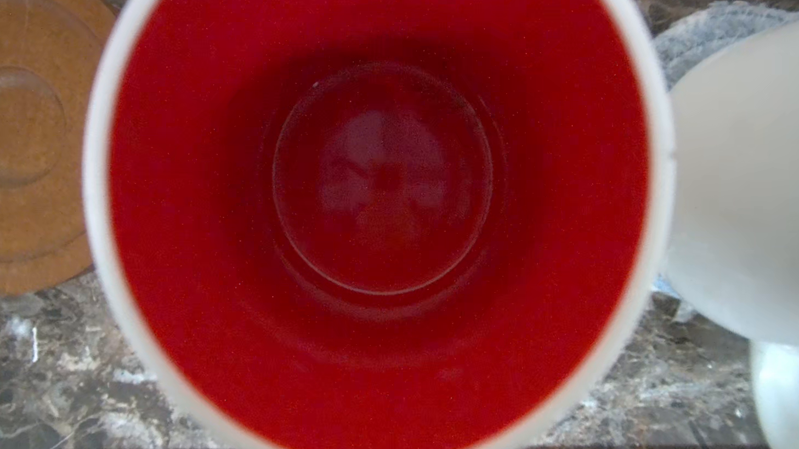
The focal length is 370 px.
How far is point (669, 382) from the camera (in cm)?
14.2
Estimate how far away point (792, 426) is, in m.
0.119
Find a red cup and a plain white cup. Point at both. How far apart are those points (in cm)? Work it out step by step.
Red cup: at (380, 162), depth ≈ 12.9 cm
Plain white cup: at (789, 253), depth ≈ 8.3 cm
Difference across the image ≈ 9.6 cm
Depth difference = 12.9 - 8.3 = 4.6 cm
Straight-line distance = sqrt(difference across the image^2 + depth difference^2) = sqrt(9.6^2 + 4.6^2) = 10.6 cm
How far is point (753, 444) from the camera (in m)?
0.143
